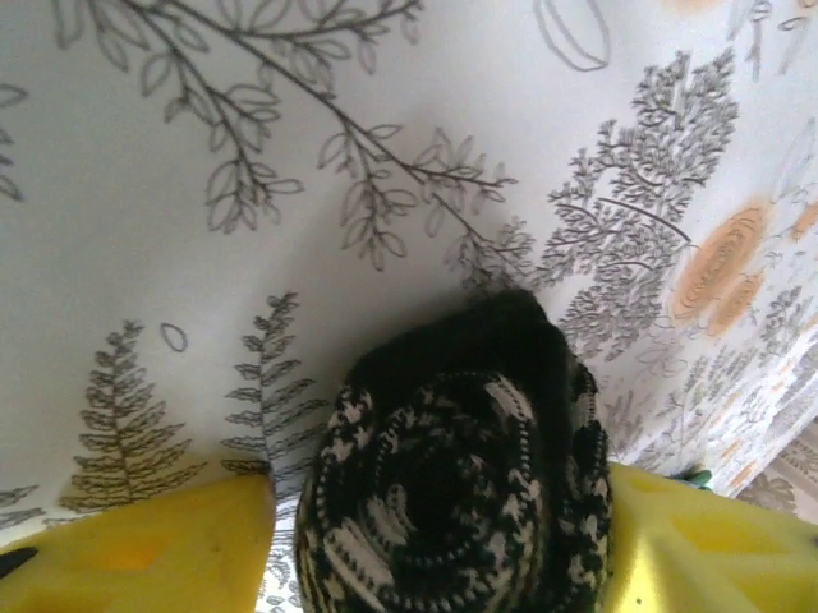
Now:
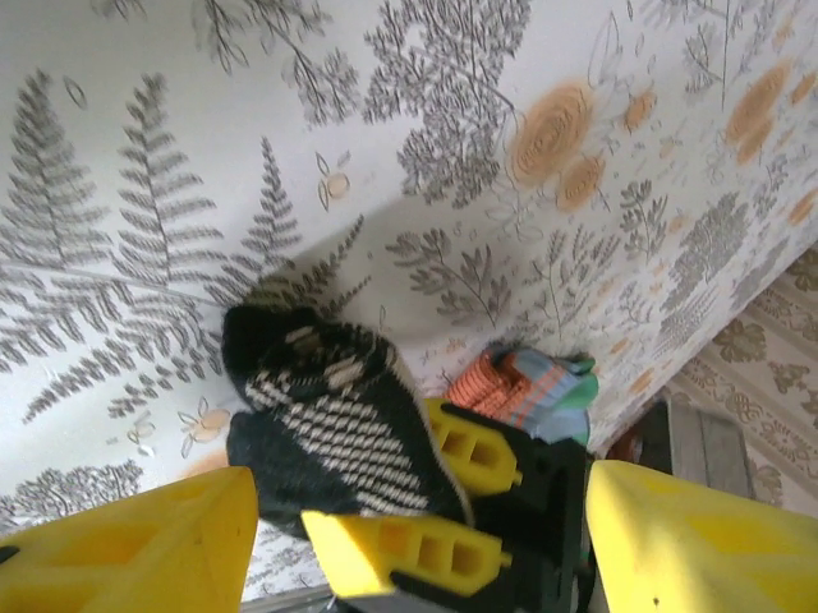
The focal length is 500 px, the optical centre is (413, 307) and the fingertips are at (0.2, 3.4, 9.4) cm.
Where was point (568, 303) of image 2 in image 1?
[693, 423]
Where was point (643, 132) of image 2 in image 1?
[807, 238]
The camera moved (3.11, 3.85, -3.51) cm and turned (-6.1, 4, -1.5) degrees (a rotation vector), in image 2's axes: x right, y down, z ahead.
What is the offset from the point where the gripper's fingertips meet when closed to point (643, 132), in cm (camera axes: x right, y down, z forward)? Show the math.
Same point in image 1: (807, 238)
Lens distortion: small
Without the rotation = (807, 238) rotated by (6.1, -4, 1.5) degrees = (762, 197)
Disparity in x = 762 − 643 = 119 px
Pixels from centre = 762 − 413 = 349 px
Depth = (focal length × move right − pixels from centre × move ahead) ÷ disparity = (500 × 3.11 − 349 × (-3.51)) ÷ 119 = (1555 − (-1224.99)) ÷ 119 = 2779.99 ÷ 119 = 23.4 cm
Right of the camera ≈ 10.9 cm
Down from the camera ≈ -8.3 cm
From the fingertips = (right, down, depth) − fingertips = (10.9, -8.3, 23.4) − (0.2, 3.4, 9.4) = (10.7, -11.7, 14.0) cm
Between the fingers? no
